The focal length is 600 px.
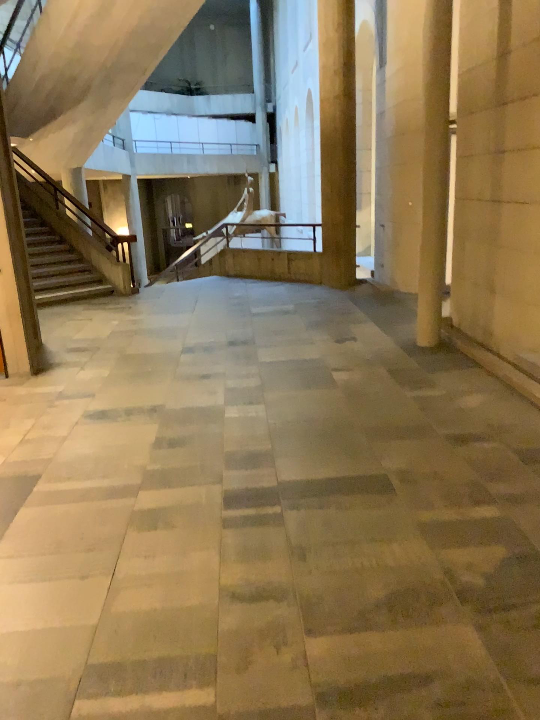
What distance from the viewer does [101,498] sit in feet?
10.5

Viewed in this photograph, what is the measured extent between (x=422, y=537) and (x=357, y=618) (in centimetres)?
63

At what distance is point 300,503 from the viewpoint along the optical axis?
3.04 metres

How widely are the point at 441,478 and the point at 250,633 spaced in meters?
1.50

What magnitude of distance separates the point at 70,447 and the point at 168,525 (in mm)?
1298

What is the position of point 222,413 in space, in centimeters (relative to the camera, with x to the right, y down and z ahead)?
(-34, 44, 434)

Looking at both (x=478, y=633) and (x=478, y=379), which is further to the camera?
(x=478, y=379)

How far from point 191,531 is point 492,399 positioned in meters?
2.58

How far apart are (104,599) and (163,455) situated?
1.33 meters

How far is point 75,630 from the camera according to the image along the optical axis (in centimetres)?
223

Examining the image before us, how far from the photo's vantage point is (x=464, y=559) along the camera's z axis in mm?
2521

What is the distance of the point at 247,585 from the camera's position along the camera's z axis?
2426 millimetres

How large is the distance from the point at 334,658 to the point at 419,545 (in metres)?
0.78

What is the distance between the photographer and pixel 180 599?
2.37 m

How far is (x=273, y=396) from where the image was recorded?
461 cm

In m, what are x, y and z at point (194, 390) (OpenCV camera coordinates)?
(-0.60, 0.31, 4.83)

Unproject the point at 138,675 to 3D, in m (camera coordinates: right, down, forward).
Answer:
(-0.44, 1.08, 2.00)

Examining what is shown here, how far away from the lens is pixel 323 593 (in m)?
2.36

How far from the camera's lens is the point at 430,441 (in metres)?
3.69
